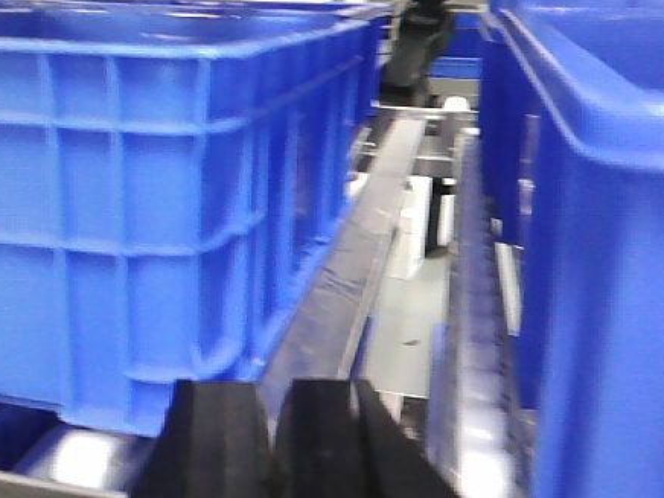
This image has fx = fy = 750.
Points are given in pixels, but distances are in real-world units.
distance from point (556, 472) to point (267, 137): 182 mm.
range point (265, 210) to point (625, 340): 178 mm.
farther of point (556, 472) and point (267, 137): Point (267, 137).
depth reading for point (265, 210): 350 mm.
